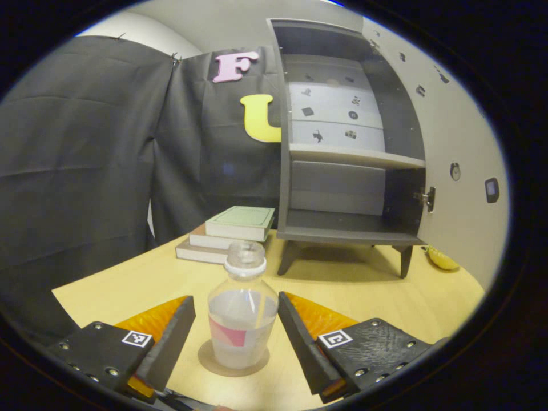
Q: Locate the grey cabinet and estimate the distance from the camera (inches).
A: x=346, y=154, 15.4 in
